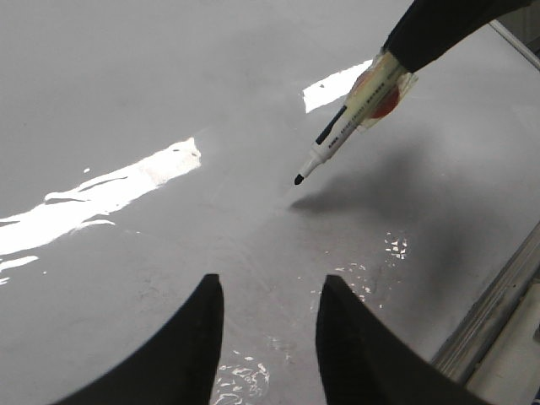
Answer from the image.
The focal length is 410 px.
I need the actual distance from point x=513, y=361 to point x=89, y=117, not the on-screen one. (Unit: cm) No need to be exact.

30cm.

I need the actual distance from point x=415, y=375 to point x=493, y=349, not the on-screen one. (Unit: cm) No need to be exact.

23cm.

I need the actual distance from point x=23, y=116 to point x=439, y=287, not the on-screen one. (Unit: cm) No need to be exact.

28cm.

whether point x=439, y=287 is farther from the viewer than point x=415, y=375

Yes.

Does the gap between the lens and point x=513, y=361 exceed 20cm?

Yes.

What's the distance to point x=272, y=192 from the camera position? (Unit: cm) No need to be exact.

28cm.

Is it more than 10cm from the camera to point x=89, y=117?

Yes.

